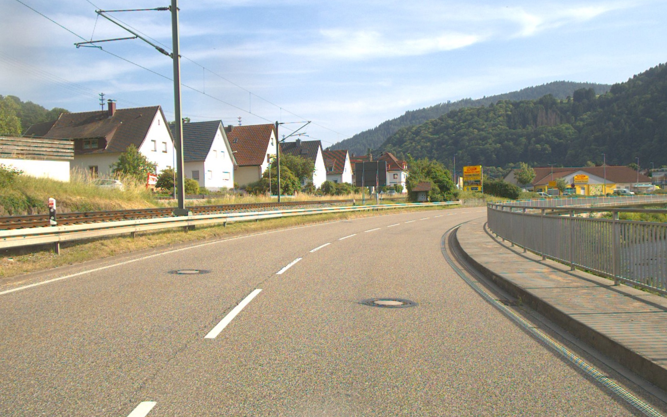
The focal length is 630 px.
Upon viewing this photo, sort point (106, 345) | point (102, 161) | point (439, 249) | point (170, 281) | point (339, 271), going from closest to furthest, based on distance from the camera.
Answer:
point (106, 345) < point (170, 281) < point (339, 271) < point (439, 249) < point (102, 161)

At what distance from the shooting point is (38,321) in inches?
291

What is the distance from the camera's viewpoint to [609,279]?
1063 centimetres

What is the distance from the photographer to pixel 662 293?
29.6ft

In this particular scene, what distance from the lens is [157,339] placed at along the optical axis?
6.66 meters

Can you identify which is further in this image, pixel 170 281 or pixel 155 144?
pixel 155 144

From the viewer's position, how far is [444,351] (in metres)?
6.40

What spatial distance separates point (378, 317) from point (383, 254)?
975 cm

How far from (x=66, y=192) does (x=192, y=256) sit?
14.0 m

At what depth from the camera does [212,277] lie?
1197cm

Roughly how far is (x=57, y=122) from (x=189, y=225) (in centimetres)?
5859

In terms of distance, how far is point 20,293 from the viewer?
9427mm

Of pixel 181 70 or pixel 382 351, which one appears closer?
pixel 382 351

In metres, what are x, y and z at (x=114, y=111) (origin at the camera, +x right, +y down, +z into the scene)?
(-25.13, -10.60, 71.75)

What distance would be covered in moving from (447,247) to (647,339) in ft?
48.6

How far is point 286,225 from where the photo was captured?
32.0 meters

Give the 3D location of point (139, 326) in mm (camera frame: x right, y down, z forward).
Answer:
(-2240, 1294, 7256)

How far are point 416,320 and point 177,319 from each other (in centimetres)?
301

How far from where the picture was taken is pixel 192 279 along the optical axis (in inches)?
454

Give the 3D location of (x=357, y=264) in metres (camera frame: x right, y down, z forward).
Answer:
(0.58, 1.28, 14.95)

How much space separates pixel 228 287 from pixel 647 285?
6532mm

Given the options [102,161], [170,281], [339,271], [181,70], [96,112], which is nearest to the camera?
[170,281]

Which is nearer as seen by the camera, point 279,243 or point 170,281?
point 170,281
